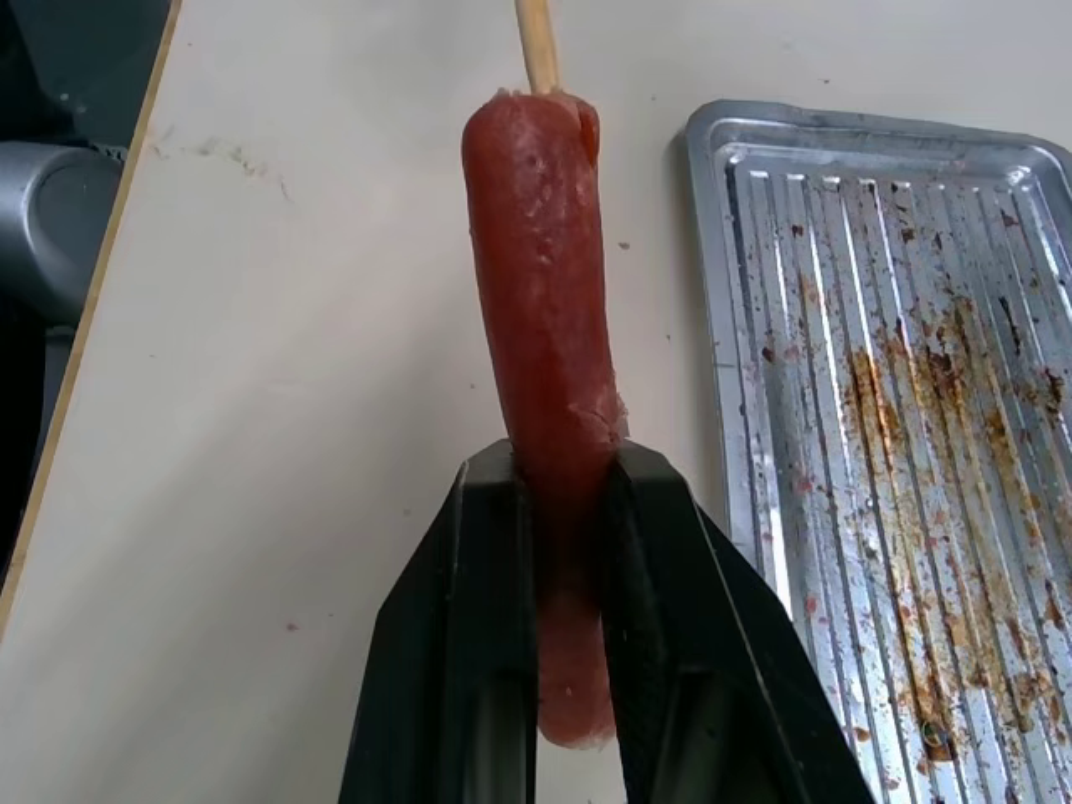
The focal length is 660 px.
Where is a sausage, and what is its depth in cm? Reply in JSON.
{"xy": [530, 146], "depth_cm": 7.4}
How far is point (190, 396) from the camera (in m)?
0.18
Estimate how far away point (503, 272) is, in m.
0.08
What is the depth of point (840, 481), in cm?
18.2
